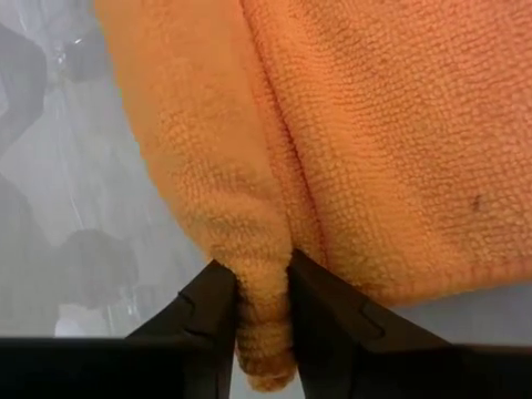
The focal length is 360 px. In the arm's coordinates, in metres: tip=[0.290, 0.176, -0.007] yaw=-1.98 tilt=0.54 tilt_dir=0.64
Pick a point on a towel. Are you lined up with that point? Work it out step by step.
Towel: at (357, 126)
Where the gripper would land: (265, 262)
Error right in the image ≈ 0.025 m
Error up in the image ≈ 0.039 m
Image right, in the arm's axes = (cos(yaw), sin(yaw)) = (cos(-1.98), sin(-1.98)) = (-0.398, -0.917)
Image up, in the arm's axes = (-sin(yaw), cos(yaw)) = (0.917, -0.398)
Move = error right × image right + error up × image up = 0.025 × (-0.398, -0.917) + 0.039 × (0.917, -0.398) = (0.026, -0.038) m
Target = tip + move = (0.290, 0.176) + (0.026, -0.038) = (0.316, 0.138) m
Length of the move = √(0.026² + (-0.038)²) = 0.046 m
Lined up (within 0.02 m)? 0.046 ≥ 0.02, so no
